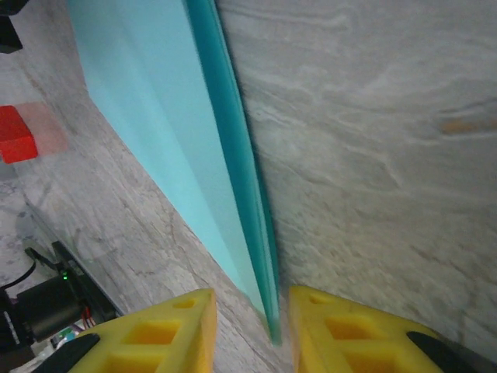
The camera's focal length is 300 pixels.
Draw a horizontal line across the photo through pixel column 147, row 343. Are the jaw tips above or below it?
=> above
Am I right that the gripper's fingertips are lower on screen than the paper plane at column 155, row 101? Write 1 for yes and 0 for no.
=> 1
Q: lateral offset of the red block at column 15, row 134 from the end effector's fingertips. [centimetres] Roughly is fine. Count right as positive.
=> -24
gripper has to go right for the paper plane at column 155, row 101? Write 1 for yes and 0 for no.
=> 0
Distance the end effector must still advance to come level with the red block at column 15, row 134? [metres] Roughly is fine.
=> 0.23
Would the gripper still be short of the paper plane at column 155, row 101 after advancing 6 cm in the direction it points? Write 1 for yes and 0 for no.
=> 0
